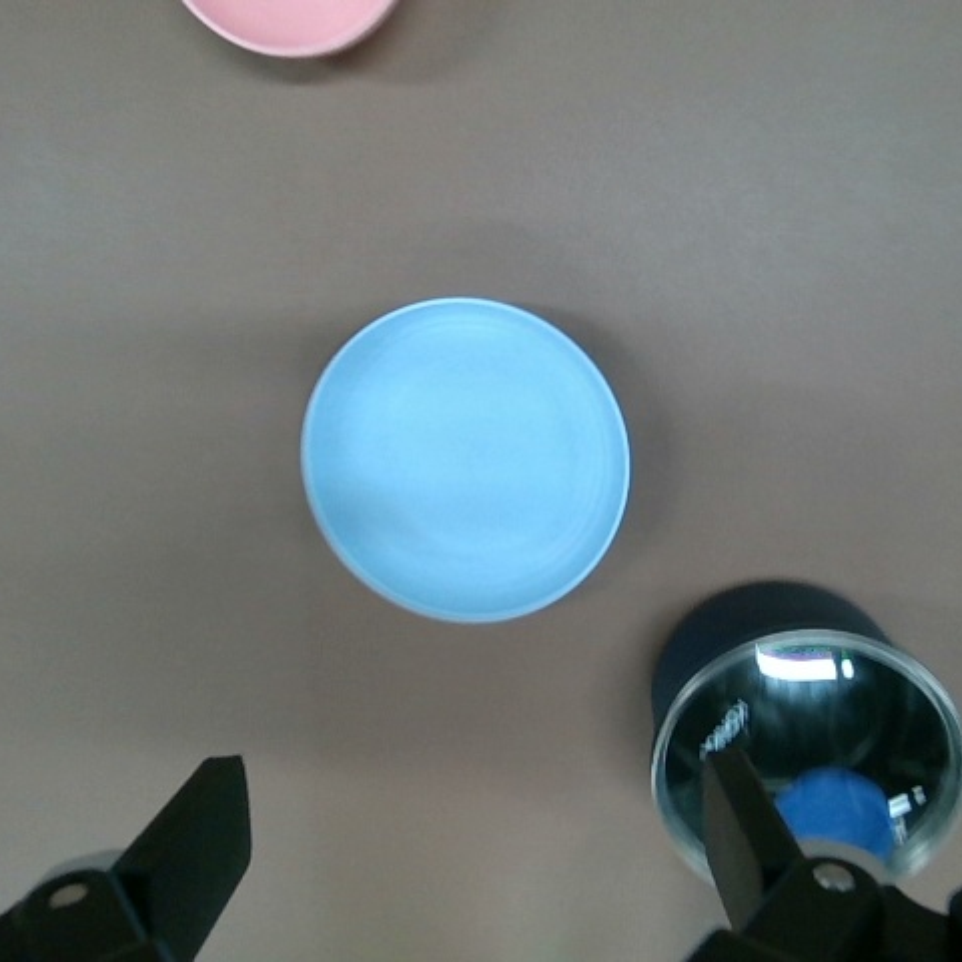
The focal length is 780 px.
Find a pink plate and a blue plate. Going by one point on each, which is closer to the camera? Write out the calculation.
Pink plate: pixel (297, 31), depth: about 41.9 cm
Blue plate: pixel (467, 449), depth: about 48.1 cm
Comparison: 41.9 < 48.1
Closer: pink plate
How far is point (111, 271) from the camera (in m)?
0.473
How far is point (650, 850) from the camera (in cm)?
54.1
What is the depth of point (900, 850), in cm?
42.9
